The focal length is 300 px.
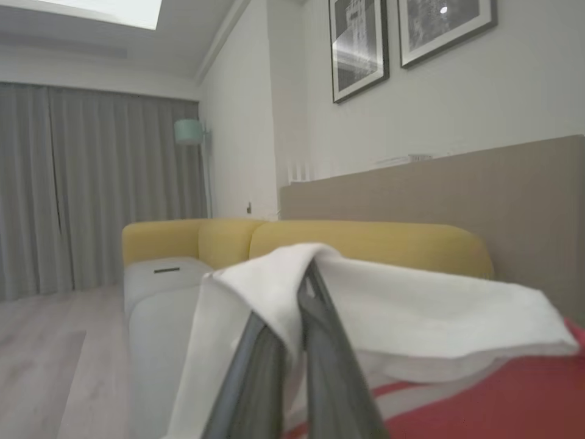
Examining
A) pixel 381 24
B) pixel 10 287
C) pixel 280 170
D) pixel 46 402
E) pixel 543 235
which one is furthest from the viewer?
pixel 10 287

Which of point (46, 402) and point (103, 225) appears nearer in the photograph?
point (46, 402)

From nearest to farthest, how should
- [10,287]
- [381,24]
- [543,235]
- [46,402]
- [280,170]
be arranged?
[543,235], [46,402], [381,24], [280,170], [10,287]

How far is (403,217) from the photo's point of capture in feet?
3.68

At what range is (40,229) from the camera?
282.8 centimetres

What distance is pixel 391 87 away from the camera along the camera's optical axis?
4.851 ft

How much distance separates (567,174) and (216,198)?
9.692ft

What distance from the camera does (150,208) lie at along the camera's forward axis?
3.36 m

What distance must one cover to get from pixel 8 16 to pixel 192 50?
1.50m

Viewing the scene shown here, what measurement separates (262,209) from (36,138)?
2.47 metres

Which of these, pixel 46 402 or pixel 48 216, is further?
pixel 48 216

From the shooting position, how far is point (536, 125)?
38.06 inches

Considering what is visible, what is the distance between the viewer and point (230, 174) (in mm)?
2783

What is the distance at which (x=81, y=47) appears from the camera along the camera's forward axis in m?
2.89

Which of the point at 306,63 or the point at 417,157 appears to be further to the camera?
the point at 306,63

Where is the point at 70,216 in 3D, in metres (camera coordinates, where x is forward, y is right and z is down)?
(2.978, -2.260, -0.035)

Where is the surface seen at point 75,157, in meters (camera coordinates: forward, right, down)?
(3.003, -2.212, -0.640)

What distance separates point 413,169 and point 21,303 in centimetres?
338.1

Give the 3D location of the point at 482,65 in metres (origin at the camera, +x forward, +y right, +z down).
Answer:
(1.109, 0.706, -0.574)

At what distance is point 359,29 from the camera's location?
1.59 m

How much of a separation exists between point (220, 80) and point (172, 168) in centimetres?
119.1

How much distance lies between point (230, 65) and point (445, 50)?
6.234ft

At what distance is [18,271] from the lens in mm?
2730
